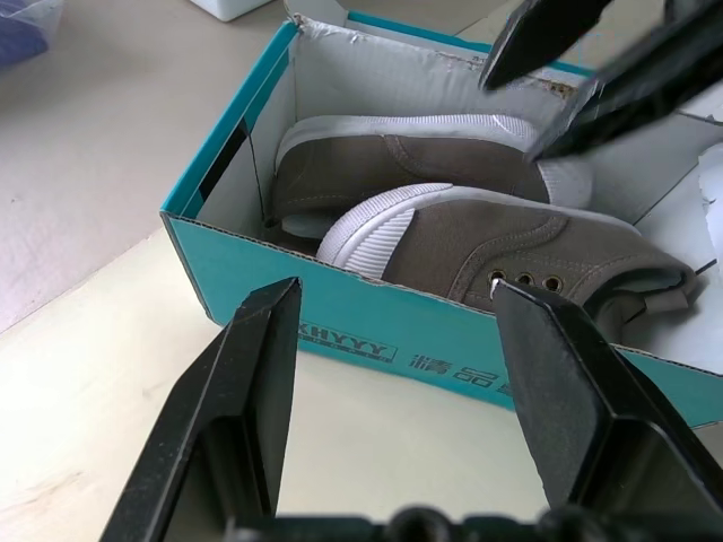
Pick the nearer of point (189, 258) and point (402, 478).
It looks like point (189, 258) is nearer.
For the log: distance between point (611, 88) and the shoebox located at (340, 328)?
I get 12.5 centimetres.
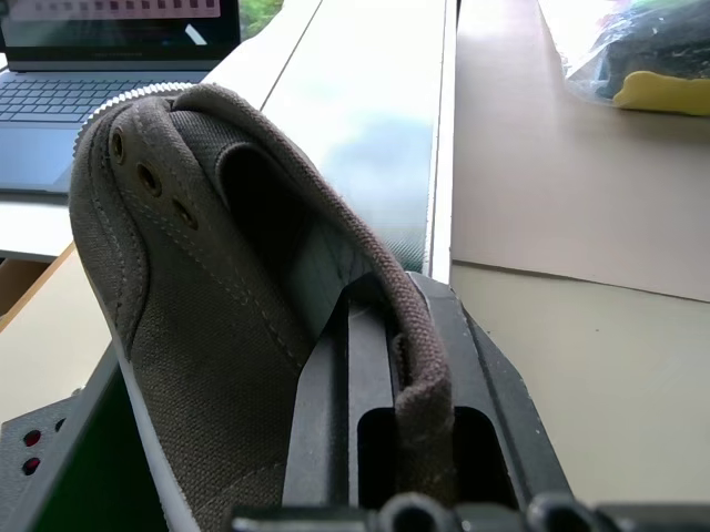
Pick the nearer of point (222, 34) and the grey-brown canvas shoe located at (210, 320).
It looks like the grey-brown canvas shoe located at (210, 320) is nearer.
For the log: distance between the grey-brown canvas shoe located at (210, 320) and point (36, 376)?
I get 15.4 centimetres.
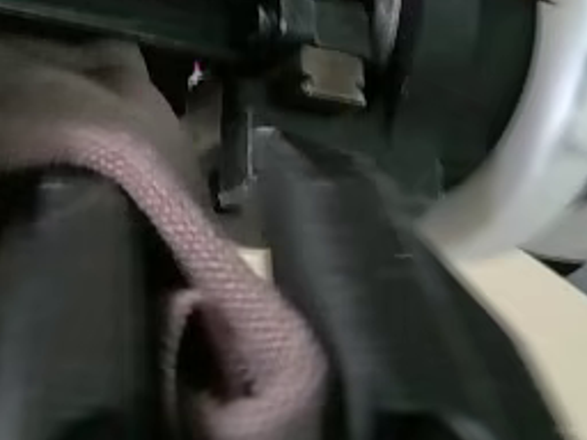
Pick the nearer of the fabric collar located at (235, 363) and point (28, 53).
It looks like the fabric collar located at (235, 363) is nearer.
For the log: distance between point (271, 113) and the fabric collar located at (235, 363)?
I get 4.9 centimetres.
